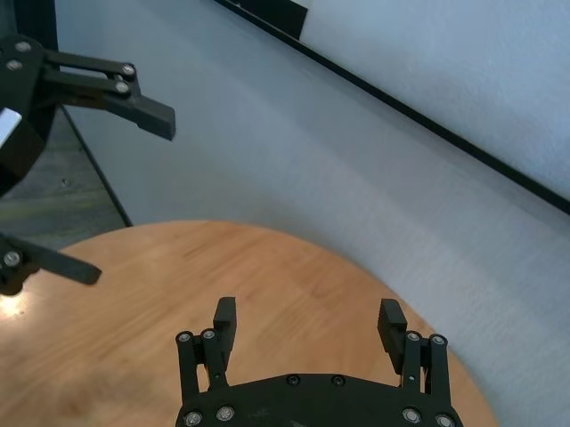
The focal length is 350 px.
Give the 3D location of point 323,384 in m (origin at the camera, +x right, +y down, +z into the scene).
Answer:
(0.012, 0.054, 0.111)

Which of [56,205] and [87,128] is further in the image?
[87,128]

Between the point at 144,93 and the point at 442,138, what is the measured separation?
0.990 metres

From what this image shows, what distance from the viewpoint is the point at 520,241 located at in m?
0.392

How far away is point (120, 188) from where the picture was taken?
153.2 cm

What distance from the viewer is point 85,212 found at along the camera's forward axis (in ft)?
4.910

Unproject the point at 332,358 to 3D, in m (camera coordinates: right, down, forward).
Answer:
(0.056, 0.169, 0.413)

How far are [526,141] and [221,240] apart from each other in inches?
15.46

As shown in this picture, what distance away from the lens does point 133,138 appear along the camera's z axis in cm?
129.8

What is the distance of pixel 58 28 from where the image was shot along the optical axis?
1.831m

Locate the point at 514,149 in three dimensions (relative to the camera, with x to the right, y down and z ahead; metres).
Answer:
(0.240, -0.069, 0.365)

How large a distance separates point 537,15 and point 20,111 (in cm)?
41.8

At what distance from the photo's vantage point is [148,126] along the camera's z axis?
6.65 inches

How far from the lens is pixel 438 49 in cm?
40.0

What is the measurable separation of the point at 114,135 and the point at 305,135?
1.139 meters

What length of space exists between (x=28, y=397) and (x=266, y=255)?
0.308 meters

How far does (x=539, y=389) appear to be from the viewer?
409 mm

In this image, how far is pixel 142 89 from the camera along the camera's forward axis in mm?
1131

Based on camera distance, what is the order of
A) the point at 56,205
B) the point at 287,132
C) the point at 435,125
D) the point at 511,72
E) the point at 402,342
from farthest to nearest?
the point at 56,205 > the point at 287,132 > the point at 435,125 > the point at 511,72 > the point at 402,342

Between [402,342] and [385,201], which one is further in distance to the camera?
[385,201]

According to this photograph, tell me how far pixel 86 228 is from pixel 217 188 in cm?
85.0

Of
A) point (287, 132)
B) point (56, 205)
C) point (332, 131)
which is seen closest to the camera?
point (332, 131)

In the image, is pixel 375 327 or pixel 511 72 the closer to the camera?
pixel 511 72
